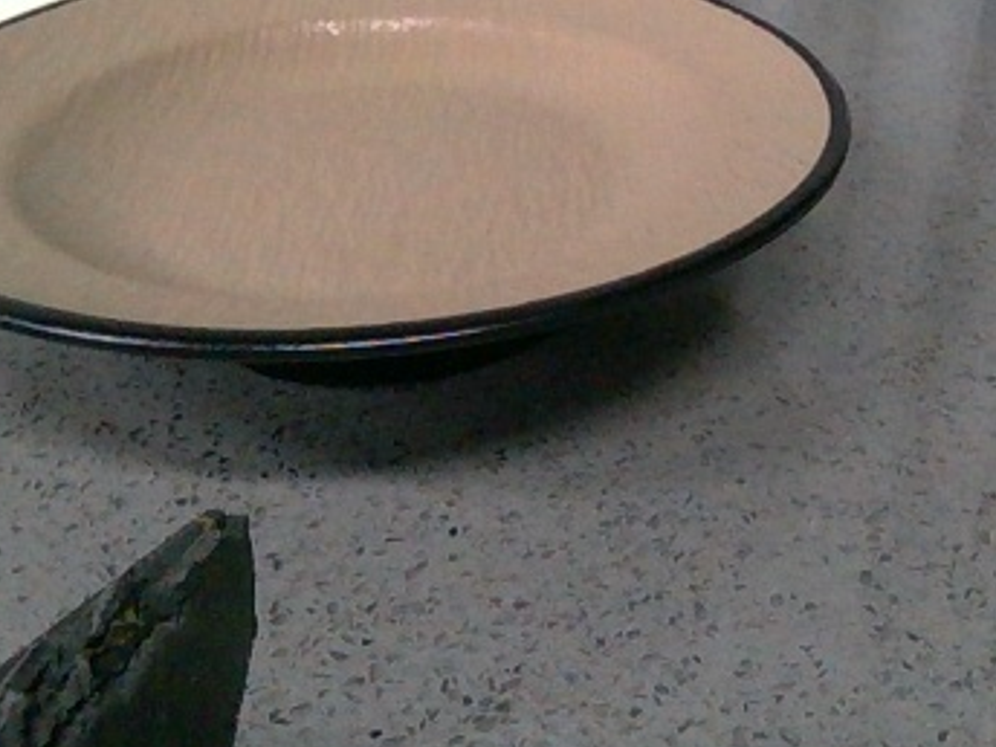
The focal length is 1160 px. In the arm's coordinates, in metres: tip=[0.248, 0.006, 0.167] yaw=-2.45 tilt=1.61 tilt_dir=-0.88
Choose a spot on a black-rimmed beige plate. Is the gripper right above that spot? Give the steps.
Black-rimmed beige plate: at (357, 140)
Spot straight below the gripper: below the picture
Gap right in the picture ≈ -0.076 m
Gap up in the picture ≈ 0.215 m
Picture right, in the arm's axes = (cos(yaw), sin(yaw)) = (cos(-2.45), sin(-2.45)) = (-0.770, -0.638)
Picture up, in the arm's axes = (-sin(yaw), cos(yaw)) = (0.638, -0.770)
Move = gap right × picture right + gap up × picture up = -0.076 × (-0.770, -0.638) + 0.215 × (0.638, -0.770) = (0.196, -0.117) m
New position = tip + move = (0.248, 0.006) + (0.196, -0.117) = (0.444, -0.111) m
Length of the move = √(0.196² + (-0.117)²) = 0.228 m
Lined up (within 0.02 m)? 0.228 ≥ 0.02, so no
